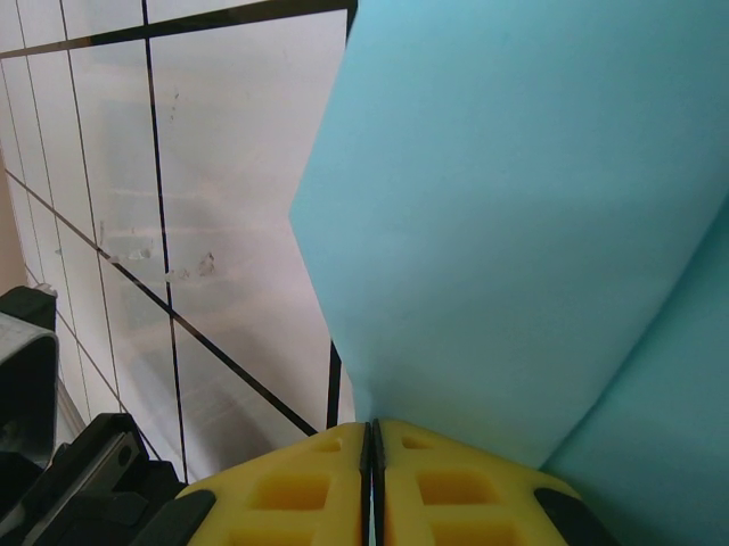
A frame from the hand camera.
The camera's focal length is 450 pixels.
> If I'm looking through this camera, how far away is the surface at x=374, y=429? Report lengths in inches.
3.5 in
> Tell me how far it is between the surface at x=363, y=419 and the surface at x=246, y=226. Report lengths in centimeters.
6.0 cm
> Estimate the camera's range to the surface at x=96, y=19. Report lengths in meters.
0.176 m
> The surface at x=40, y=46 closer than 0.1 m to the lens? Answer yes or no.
no
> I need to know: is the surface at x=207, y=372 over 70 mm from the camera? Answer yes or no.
yes
